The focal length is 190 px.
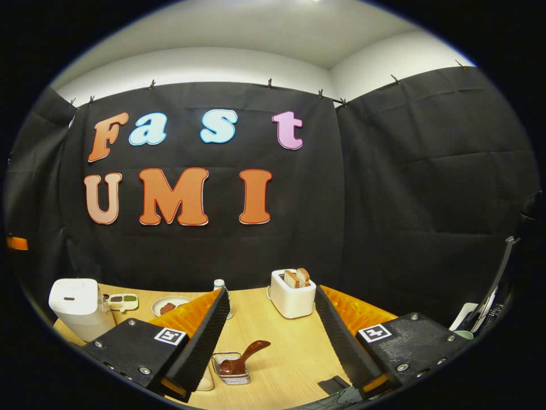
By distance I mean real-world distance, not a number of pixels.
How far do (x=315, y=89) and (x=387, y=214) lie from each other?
1.304 metres

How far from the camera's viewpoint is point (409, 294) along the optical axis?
1.867 feet

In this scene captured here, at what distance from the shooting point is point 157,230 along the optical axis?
77.5cm

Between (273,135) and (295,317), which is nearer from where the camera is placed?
(295,317)

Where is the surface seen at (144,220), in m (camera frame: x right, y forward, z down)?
(-0.651, 0.748, 0.083)

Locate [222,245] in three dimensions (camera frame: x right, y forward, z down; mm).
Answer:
(-259, 881, 235)

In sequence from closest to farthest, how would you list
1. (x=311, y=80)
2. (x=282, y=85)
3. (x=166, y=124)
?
(x=166, y=124)
(x=282, y=85)
(x=311, y=80)

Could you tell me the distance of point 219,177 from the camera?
866 mm

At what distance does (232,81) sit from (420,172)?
125.9cm

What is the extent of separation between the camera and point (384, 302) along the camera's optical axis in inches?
26.82

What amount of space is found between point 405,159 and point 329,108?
690 millimetres

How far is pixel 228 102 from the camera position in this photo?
863mm

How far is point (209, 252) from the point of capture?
2.825ft

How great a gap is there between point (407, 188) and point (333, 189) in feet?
1.526

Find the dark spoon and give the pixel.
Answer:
(242, 360)

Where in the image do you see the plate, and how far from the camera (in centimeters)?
(168,306), 57.4 centimeters

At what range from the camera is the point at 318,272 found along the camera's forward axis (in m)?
1.049

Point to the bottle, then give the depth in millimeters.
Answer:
(218, 283), 559 millimeters

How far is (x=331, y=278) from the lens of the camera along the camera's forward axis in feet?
3.531

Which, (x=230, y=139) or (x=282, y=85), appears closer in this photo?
(x=230, y=139)

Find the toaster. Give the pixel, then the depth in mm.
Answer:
(292, 293), 543 mm
